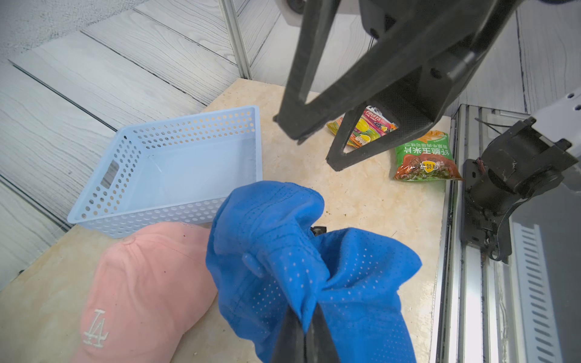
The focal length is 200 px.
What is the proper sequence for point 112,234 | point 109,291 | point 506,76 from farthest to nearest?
point 506,76 > point 112,234 > point 109,291

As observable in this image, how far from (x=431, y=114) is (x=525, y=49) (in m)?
0.57

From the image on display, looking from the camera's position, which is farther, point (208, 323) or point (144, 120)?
point (144, 120)

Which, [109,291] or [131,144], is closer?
[109,291]

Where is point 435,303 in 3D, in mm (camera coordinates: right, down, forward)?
(209, 157, 308)

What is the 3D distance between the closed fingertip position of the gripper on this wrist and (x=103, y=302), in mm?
289

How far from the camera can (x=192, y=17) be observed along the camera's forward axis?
0.56 m

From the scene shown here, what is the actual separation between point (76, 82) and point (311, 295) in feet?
1.96

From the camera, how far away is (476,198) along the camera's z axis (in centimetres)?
36.5

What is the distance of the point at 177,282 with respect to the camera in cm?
28.0

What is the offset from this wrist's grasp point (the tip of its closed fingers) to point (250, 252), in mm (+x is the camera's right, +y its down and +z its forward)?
(-23, -23, 5)

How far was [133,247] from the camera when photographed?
267mm

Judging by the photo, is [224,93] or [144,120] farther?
[224,93]

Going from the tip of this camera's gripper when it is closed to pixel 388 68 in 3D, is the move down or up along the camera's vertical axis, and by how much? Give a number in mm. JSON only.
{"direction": "up", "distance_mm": 92}

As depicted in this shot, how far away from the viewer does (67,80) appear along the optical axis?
1.280ft

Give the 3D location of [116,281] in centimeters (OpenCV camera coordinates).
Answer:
(-22.3, 10.1, 24.8)

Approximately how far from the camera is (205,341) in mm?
294

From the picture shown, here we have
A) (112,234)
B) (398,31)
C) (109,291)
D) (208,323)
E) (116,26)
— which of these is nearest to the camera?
(398,31)

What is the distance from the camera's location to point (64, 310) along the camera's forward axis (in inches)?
12.96

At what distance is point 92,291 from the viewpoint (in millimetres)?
249

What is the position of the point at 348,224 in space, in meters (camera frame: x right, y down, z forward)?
(0.095, 0.056, 0.384)

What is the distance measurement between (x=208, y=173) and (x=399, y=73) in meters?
0.47

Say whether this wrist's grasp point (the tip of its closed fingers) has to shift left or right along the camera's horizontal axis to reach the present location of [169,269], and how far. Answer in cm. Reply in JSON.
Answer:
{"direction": "left", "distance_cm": 17.6}

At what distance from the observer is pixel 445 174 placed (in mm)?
402

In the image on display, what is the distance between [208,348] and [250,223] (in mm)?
287

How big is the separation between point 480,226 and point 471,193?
2.36 inches

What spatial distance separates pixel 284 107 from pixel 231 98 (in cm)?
65.0
